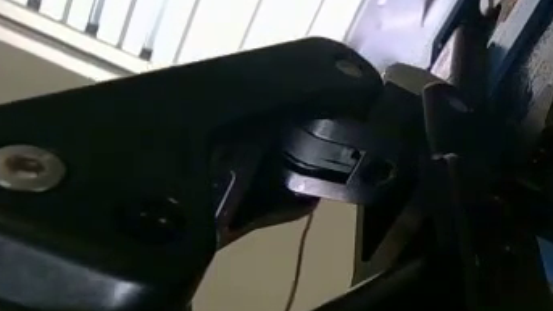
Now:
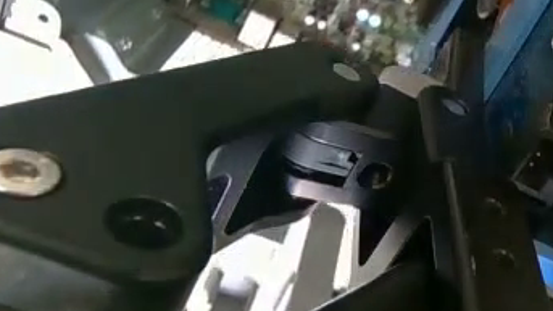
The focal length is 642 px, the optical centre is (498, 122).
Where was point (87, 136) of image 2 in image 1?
on the gripper
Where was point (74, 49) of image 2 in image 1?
out of view
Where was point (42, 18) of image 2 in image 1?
out of view
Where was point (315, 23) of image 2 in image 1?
out of view
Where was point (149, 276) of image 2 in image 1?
on the gripper
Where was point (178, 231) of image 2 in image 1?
on the gripper
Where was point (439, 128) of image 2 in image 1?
on the gripper
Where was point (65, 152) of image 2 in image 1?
on the gripper
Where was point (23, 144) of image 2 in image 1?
on the gripper
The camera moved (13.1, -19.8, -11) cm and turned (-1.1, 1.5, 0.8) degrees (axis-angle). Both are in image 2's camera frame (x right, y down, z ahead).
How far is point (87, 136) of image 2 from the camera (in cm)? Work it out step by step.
In image 1: it moves with the camera, so can't triangulate
Estimated depth ≈ 7.2 cm
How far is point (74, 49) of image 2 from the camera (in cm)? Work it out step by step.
In image 1: out of view, so can't triangulate
Estimated depth ≈ 30.5 cm
